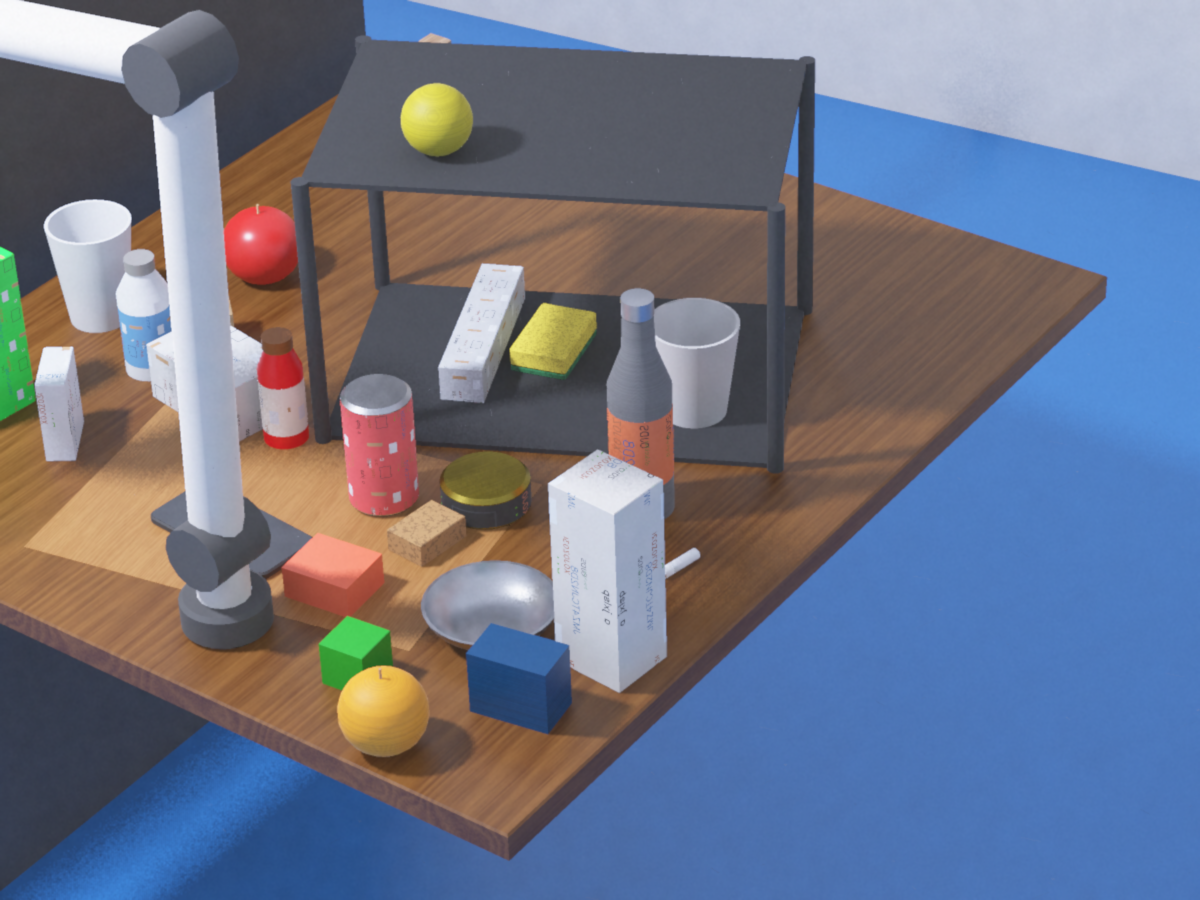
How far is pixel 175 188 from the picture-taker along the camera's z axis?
102.74 inches

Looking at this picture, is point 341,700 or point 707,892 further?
point 707,892

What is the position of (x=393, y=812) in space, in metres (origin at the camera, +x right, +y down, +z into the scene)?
(-0.247, 0.434, 3.872)

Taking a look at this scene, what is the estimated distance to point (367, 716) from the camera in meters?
2.704

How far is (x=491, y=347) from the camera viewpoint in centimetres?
318.5

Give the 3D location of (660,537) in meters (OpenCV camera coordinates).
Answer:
(0.052, 0.075, 2.768)

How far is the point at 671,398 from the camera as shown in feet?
9.698

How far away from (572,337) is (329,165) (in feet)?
1.143

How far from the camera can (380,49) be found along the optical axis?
3.182 metres

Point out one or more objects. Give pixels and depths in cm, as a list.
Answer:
- bottle [142, 310]: 318.5 cm

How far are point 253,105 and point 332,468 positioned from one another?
0.744 m

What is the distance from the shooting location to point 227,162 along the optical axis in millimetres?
3695

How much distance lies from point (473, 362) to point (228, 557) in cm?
43.4

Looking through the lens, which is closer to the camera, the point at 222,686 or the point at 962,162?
the point at 222,686

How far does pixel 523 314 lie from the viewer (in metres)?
3.304

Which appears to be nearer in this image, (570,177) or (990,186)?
(570,177)

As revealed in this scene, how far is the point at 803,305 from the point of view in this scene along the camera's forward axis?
3.291m

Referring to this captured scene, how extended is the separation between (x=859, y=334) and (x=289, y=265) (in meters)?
0.594
